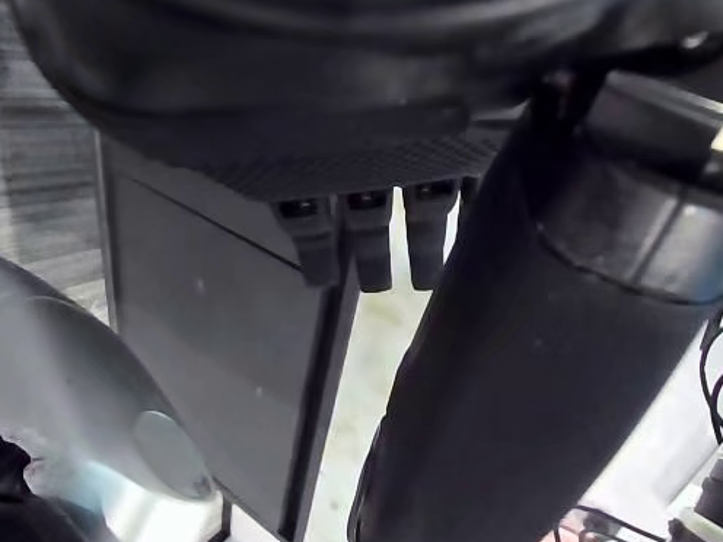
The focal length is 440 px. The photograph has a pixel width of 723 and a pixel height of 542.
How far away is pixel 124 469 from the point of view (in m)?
0.21

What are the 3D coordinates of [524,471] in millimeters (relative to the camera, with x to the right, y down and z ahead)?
(23, 28, 58)

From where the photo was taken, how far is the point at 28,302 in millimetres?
266

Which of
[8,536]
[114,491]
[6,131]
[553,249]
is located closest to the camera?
[553,249]

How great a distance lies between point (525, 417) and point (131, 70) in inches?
2.37

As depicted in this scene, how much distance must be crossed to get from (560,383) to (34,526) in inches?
8.22

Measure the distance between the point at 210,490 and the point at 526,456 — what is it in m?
0.23

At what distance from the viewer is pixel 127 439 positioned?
0.745ft

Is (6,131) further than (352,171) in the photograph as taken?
Yes

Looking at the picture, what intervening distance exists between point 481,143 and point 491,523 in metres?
0.06

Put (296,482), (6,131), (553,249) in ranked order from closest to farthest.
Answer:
1. (553,249)
2. (296,482)
3. (6,131)

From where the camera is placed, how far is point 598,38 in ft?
0.14

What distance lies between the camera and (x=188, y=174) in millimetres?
535

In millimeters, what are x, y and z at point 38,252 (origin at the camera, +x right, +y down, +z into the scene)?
(-530, -26, 792)

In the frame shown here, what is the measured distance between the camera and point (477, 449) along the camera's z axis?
58mm

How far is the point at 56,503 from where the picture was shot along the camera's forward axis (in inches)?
7.82

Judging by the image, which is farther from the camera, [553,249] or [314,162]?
[314,162]

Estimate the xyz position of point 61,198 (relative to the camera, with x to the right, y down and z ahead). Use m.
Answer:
(-0.484, -0.113, 0.787)

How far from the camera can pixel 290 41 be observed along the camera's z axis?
4.6 centimetres

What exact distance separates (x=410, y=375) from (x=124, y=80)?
4.9cm

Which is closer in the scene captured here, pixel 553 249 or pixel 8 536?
pixel 553 249

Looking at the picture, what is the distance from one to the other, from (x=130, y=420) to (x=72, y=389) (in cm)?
3.2

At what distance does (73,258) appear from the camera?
83.3 cm
